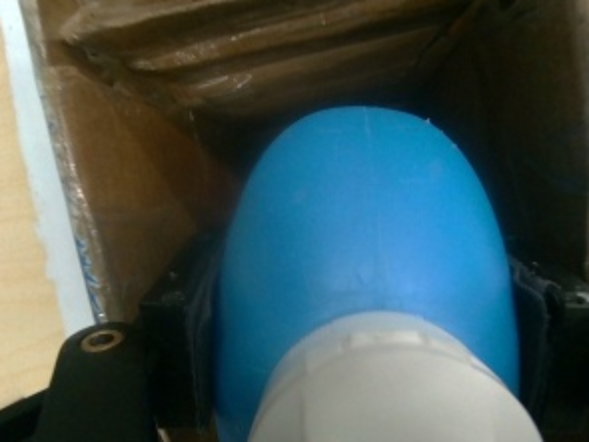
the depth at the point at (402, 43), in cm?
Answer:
About 14 cm.
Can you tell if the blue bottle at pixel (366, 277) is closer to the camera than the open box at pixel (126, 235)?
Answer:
Yes.
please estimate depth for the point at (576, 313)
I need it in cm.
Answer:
About 7 cm.
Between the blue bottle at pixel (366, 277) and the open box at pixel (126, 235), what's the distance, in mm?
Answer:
About 53 mm.
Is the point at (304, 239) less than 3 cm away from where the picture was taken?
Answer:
No.
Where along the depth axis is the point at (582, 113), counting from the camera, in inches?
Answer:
About 3 in.
